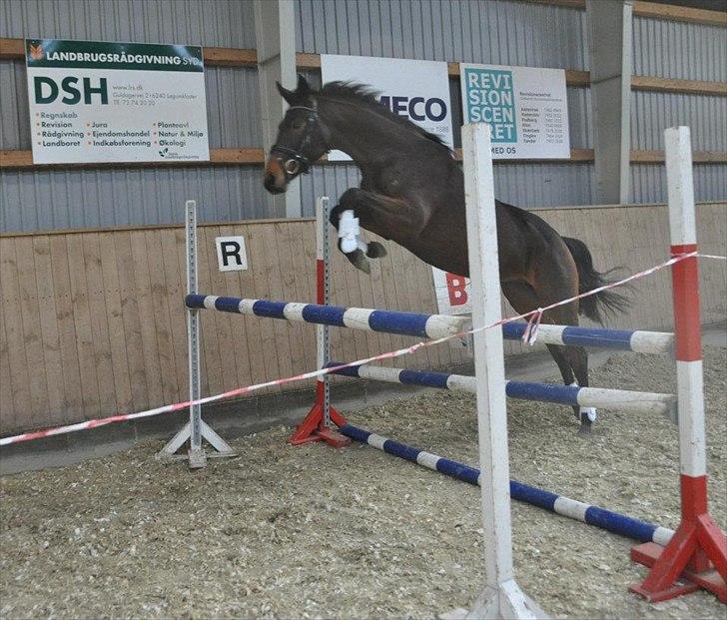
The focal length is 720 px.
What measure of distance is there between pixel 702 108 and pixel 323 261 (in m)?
5.39

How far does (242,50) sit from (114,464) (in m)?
2.89

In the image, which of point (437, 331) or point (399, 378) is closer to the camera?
point (437, 331)

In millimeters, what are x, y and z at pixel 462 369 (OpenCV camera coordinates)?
(745, 449, 5359)

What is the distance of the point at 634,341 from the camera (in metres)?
1.93

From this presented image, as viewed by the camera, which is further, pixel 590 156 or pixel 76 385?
pixel 590 156

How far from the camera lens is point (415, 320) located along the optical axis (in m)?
1.98

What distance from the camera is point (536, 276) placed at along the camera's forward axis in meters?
4.02

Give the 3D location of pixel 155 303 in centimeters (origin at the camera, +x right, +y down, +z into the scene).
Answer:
(-127, -4, 438)

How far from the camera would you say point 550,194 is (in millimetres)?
6359

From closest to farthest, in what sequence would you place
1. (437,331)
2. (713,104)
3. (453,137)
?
(437,331) < (453,137) < (713,104)

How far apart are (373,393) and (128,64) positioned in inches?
107

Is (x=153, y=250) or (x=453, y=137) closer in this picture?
(x=153, y=250)

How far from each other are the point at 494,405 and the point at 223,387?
3051 millimetres

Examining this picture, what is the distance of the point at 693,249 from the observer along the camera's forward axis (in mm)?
1842

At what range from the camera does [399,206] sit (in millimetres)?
3312

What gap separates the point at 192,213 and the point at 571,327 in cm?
228

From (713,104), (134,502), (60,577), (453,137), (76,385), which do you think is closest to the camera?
(60,577)

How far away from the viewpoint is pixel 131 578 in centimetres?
225

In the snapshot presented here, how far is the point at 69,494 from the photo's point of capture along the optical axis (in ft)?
11.5

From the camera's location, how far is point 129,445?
4.23m

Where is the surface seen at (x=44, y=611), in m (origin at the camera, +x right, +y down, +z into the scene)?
(-0.91, 0.86, 2.04)

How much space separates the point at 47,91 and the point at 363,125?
2226 mm
